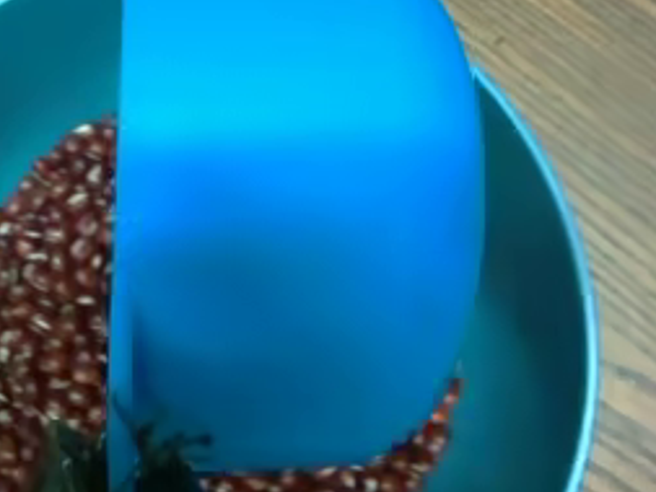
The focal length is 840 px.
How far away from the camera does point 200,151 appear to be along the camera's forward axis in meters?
0.095

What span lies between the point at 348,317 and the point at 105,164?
14.3 centimetres

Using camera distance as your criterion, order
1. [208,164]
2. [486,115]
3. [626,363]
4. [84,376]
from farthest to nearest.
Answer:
[626,363] → [84,376] → [486,115] → [208,164]

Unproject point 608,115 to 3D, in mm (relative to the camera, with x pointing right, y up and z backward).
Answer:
(88, 43, -297)

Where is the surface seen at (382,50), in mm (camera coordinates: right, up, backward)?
(6, 24, -107)

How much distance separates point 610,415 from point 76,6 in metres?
0.200

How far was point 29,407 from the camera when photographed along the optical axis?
0.217m

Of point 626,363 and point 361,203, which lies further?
point 626,363

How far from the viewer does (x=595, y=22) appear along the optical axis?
30.2cm

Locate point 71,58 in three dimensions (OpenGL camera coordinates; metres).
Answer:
(-0.067, 0.049, -0.210)

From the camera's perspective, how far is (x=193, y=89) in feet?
0.314

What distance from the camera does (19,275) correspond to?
223mm

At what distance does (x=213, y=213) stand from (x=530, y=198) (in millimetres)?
109

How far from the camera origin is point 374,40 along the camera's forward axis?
0.350 feet

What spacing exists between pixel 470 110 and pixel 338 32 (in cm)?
2.0

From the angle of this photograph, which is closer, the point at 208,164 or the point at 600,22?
the point at 208,164

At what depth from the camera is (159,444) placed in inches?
3.57

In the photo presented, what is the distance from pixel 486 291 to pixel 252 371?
0.416 ft

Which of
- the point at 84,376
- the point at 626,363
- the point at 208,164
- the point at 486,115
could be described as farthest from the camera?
the point at 626,363

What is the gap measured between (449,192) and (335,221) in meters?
0.015

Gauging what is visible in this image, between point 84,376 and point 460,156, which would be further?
point 84,376

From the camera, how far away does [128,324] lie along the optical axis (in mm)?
93

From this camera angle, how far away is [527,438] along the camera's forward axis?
0.642ft
